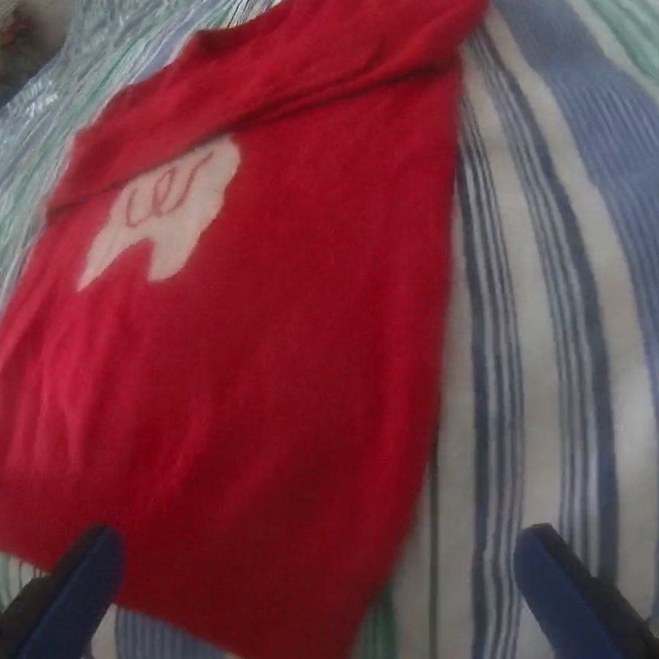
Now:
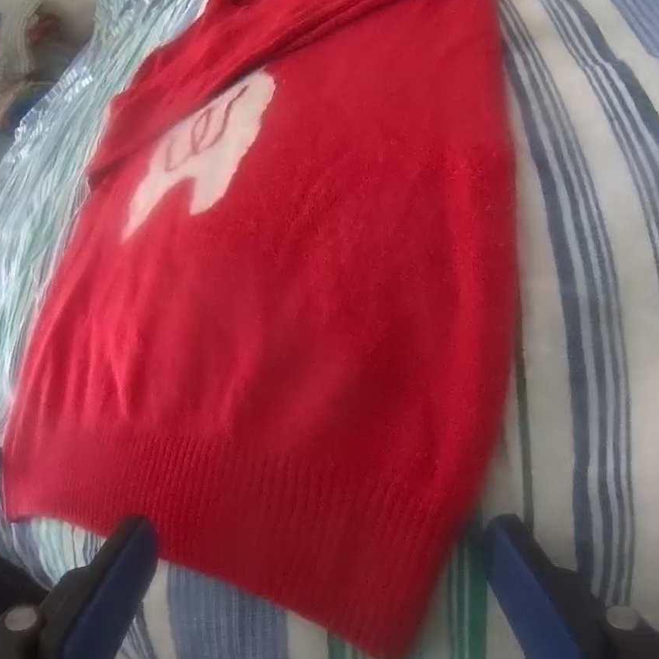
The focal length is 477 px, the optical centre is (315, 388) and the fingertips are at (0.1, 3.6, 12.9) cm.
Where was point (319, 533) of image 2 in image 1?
[256, 588]
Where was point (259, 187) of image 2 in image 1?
[217, 266]
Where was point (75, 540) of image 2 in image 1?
[22, 573]
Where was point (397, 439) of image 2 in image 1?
[326, 517]
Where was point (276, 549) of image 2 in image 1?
[218, 598]
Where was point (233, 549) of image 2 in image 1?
[180, 595]
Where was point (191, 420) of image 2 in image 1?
[141, 481]
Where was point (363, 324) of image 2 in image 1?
[303, 418]
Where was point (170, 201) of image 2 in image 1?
[129, 261]
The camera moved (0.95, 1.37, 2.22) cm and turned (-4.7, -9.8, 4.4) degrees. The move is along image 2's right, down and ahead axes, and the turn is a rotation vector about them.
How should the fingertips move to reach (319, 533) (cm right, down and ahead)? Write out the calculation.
In image 1: (256, 588)
Lens distortion: too large to triangulate
Depth ~ 12.1 cm
Right of the camera = (x - centre x) * depth / focal length = (319 - 315) * 12.1 / 477 = 0.1 cm
Down from the camera = (y - centre y) * depth / focal length = (533 - 388) * 12.1 / 477 = 3.7 cm
Offset = (right, down, depth) - fingertips = (0.1, 3.7, 12.1) - (0.1, 3.6, 12.9) = (0.0, 0.1, -0.8) cm
Between the fingers? yes
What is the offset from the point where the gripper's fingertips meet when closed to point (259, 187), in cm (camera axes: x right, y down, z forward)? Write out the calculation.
In image 1: (217, 266)
Lens distortion: too large to triangulate
Depth ~ 17.9 cm
Right of the camera ~ -2.2 cm
Down from the camera ~ -8.1 cm
Offset = (right, down, depth) - fingertips = (-2.2, -8.1, 17.9) - (0.1, 3.6, 12.9) = (-2.3, -11.7, 5.0) cm
Between the fingers? no
